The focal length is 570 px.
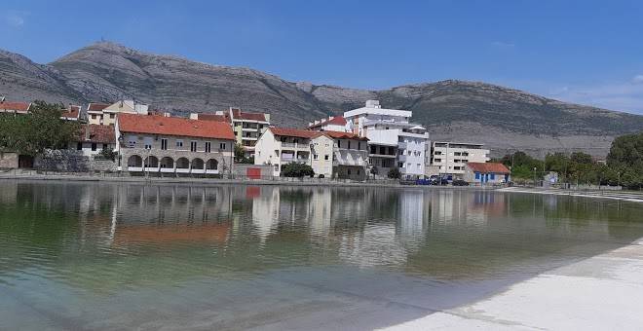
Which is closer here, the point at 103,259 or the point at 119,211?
the point at 103,259

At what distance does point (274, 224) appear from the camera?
1243 inches

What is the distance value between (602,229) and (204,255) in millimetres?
28885

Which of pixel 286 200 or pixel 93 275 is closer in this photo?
pixel 93 275

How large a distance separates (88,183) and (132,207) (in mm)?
33148

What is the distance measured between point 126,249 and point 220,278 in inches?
232

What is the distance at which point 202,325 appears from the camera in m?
11.8

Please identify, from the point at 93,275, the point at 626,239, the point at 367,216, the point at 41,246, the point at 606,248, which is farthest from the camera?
the point at 367,216

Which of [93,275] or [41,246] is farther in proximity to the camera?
[41,246]

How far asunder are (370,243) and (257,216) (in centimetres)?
1203

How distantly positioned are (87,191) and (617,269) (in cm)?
4602

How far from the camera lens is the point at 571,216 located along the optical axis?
49.3 metres

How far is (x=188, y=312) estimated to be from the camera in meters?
12.8

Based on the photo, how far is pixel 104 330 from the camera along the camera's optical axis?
1124 centimetres

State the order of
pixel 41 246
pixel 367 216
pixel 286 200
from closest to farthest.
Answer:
1. pixel 41 246
2. pixel 367 216
3. pixel 286 200

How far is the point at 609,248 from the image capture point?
89.3 ft

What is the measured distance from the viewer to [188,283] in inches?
618

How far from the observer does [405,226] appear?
112 ft

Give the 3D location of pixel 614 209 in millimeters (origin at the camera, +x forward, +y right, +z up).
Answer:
(60500, 30827, -4668)

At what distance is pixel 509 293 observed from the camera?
15469mm

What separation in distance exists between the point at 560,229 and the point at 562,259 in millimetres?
15206

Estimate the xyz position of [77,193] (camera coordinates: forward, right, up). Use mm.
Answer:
(49781, -21145, -2406)

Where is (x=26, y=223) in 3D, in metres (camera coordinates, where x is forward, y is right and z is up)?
(26.86, -13.78, -2.71)
